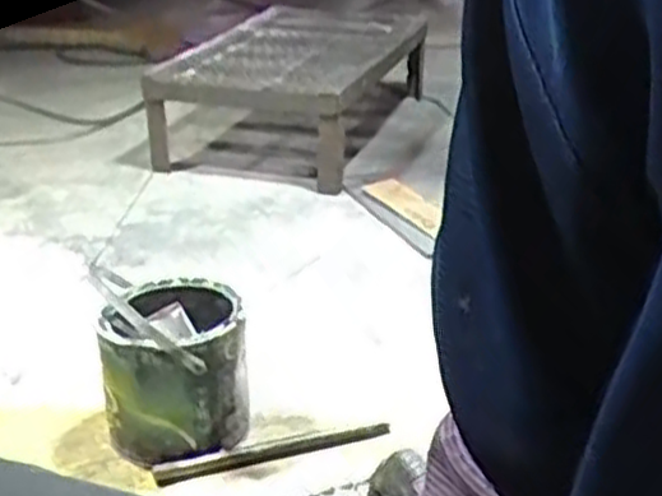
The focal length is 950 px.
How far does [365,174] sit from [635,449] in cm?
157.7

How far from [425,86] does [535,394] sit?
1.875m

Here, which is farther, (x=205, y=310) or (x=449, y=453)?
(x=205, y=310)

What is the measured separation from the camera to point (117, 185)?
1575 mm

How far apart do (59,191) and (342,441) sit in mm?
703

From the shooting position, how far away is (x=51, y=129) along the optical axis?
1509mm

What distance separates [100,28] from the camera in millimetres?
1922

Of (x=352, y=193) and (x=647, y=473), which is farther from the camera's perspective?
(x=352, y=193)

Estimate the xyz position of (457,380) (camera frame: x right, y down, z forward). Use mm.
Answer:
(36, 37, 268)

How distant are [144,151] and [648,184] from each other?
154.9 centimetres

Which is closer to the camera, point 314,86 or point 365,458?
point 365,458

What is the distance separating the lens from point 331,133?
1640 mm

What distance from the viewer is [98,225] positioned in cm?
150.9

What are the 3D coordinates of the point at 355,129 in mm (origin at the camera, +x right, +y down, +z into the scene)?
(47, -230, 1835)

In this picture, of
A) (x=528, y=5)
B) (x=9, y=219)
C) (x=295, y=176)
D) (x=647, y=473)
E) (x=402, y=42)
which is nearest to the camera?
(x=647, y=473)

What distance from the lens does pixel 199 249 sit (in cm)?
151.1

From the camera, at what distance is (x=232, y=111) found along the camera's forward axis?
1.850 meters

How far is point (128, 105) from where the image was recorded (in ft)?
5.574

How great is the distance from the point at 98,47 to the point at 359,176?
1.962 feet

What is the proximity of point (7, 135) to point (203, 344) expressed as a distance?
2.096ft

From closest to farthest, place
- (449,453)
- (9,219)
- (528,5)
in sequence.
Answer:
(528,5)
(449,453)
(9,219)

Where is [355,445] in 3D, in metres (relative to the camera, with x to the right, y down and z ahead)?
(0.027, 0.222, 1.069)

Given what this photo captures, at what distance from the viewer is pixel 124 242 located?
1445 mm
